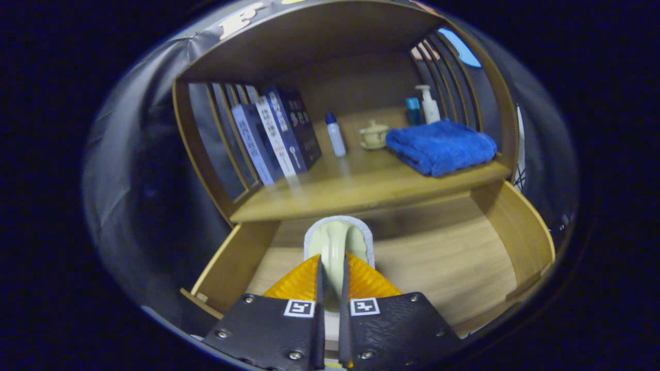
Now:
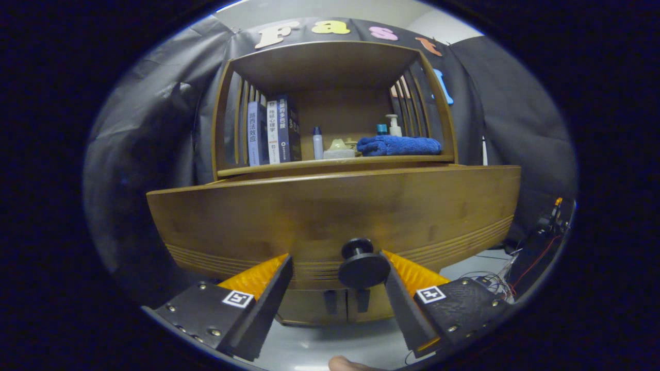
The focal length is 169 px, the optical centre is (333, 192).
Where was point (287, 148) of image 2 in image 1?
[298, 153]
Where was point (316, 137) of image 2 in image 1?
[332, 127]
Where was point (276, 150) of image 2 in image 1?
[286, 158]
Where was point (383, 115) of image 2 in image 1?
[411, 86]
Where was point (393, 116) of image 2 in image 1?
[424, 88]
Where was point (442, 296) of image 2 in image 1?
on the gripper
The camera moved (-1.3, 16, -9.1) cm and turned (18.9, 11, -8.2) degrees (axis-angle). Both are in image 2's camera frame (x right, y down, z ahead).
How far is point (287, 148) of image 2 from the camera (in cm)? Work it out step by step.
In image 1: (298, 153)
Lens distortion: too large to triangulate
Depth by eye ≈ 47.6 cm
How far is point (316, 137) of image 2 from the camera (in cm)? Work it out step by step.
In image 1: (332, 127)
Lens distortion: too large to triangulate
Depth by eye ≈ 53.1 cm
